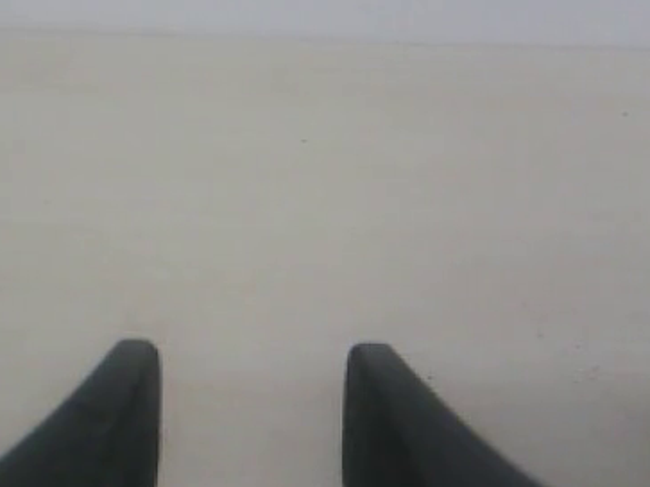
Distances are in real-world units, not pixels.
1. What distance is there between point (x=274, y=194) and point (x=631, y=172)?
21.7 cm.
2. Could you estimate how far point (x=362, y=258) is from the camera?
45.1 cm.
3. Could you figure out which of point (x=244, y=42) and point (x=15, y=162) is farther away?
Point (x=244, y=42).
4. Give me the direct distance from point (x=244, y=42) to point (x=362, y=258).
26.9 cm.
5. How far does point (x=158, y=83) lie from the point of view of this shot?
58.9 cm.
6. Estimate how far from the lens point (x=274, y=194) is.
49.0 cm.
7. From where this photo was taken, how far away is point (x=631, y=172)?
54.1 cm.
